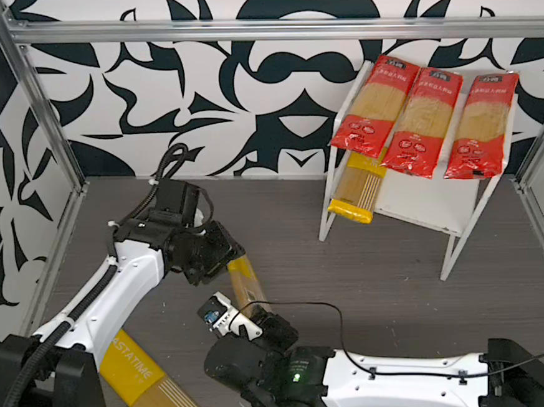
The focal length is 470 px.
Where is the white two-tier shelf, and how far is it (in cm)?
(360, 187), 97.1 cm
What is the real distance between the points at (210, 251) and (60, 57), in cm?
59.4
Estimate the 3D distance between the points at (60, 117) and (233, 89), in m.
0.427
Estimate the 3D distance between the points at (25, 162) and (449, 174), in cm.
89.8
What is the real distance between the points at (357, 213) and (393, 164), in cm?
17.2
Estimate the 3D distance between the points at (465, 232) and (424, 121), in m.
0.237
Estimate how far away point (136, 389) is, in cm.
86.9
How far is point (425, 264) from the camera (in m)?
1.079
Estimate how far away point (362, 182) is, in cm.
98.3
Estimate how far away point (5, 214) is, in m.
0.962
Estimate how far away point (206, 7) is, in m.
0.941
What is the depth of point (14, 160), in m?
1.008
